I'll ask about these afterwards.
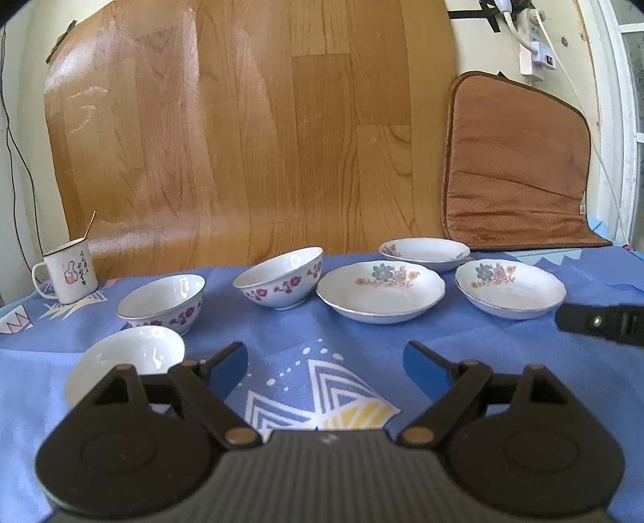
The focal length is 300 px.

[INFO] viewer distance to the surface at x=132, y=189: 43.4cm
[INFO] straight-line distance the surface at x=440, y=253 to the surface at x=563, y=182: 36.7cm
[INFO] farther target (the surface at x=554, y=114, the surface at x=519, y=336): The surface at x=554, y=114
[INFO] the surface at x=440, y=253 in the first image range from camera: 38.9cm
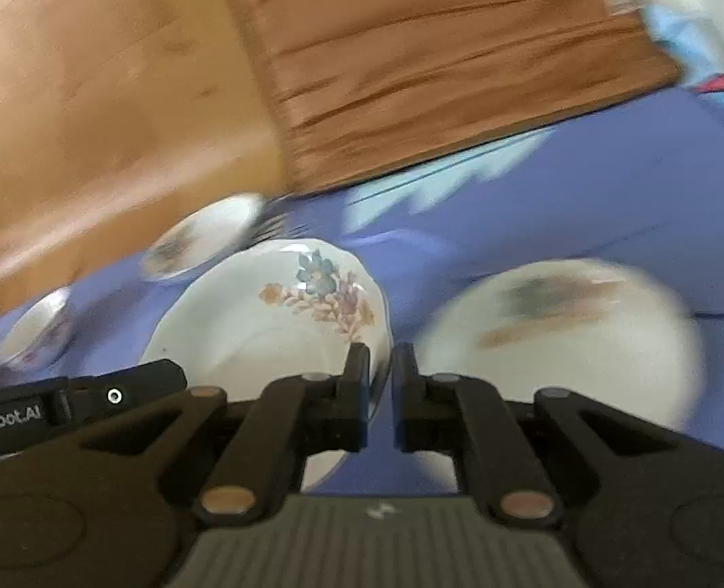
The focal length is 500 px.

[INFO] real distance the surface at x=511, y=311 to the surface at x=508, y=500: 15.6cm
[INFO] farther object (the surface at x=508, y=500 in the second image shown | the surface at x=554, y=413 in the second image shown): The surface at x=554, y=413 in the second image shown
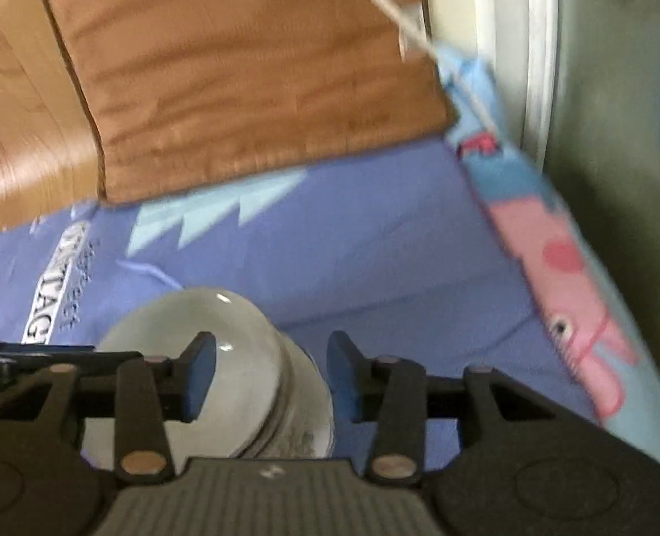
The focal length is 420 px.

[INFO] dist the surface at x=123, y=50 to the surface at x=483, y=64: 40.2cm
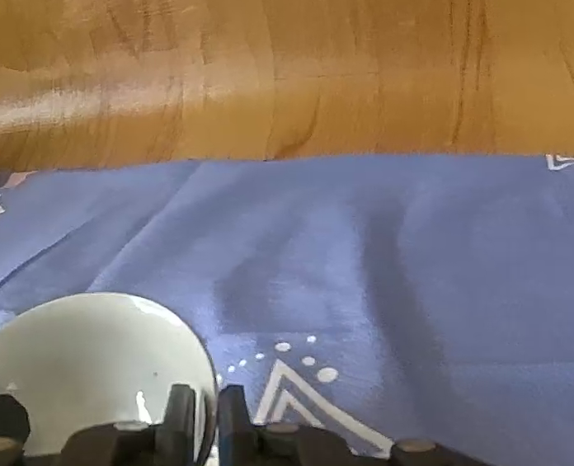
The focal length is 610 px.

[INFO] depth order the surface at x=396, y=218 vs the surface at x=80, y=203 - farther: The surface at x=80, y=203
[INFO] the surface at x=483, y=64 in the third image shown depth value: 43.2cm
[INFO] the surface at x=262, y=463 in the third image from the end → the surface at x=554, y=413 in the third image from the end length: 4.8cm
